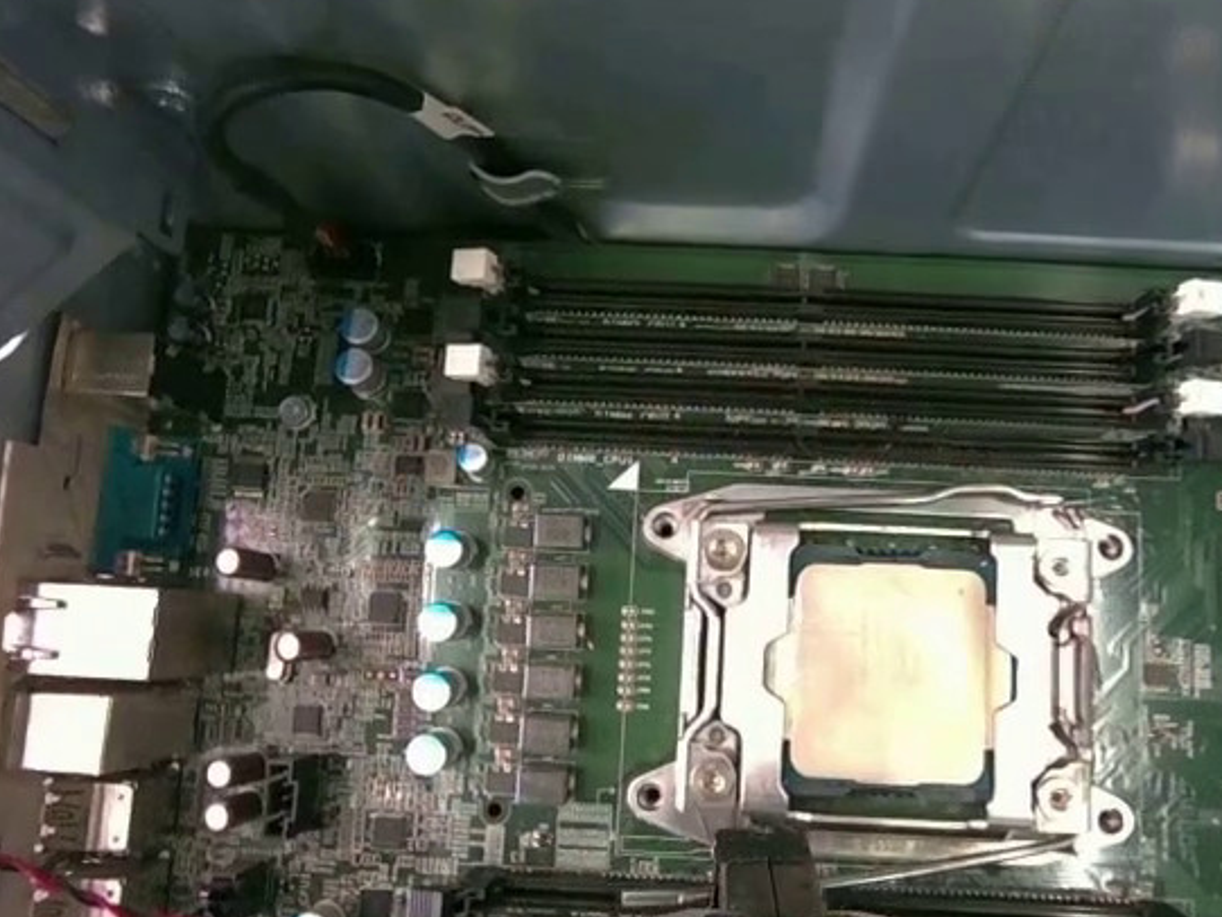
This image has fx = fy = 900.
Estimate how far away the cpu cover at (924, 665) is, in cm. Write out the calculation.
Physical size ~ 8.3 cm
Edges: (682, 663), (1093, 667)
Size in pixels = sqrt((1093 - 682)**2 + (667 - 663)**2) = 411 px
Depth = focal length * physical size / size in pixels = 900 * 8.3 / 411 = 18.2 cm
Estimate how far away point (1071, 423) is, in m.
0.19
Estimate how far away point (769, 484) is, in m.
0.19
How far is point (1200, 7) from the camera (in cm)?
12.0
